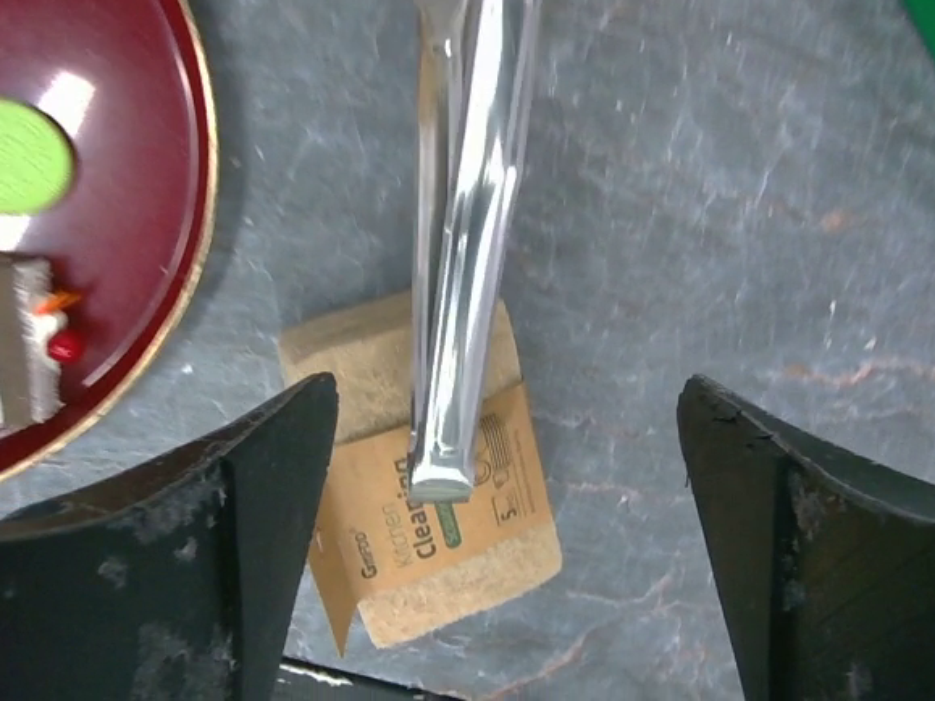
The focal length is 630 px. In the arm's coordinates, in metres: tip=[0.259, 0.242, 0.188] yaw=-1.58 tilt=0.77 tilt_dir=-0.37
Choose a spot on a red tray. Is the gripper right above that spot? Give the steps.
Red tray: pixel (102, 54)
Spot straight below the gripper: (439, 333)
Offset right in the picture ≈ -0.113 m
Offset up in the picture ≈ 0.103 m
Picture right, in the arm's axes = (cos(yaw), sin(yaw)) = (cos(-1.58), sin(-1.58)) = (-0.009, -1.000)
Picture up, in the arm's axes = (-sin(yaw), cos(yaw)) = (1.000, -0.009)
Move = offset right * picture right + offset up * picture up = -0.113 * (-0.009, -1.000) + 0.103 * (1.000, -0.009) = (0.104, 0.112) m
Target = tip + move = (0.259, 0.242) + (0.104, 0.112) = (0.363, 0.354) m
Distance to move = sqrt(0.104^2 + 0.112^2) = 0.153 m
Lined up (within 0.02 m)? 0.153 >= 0.02, so no
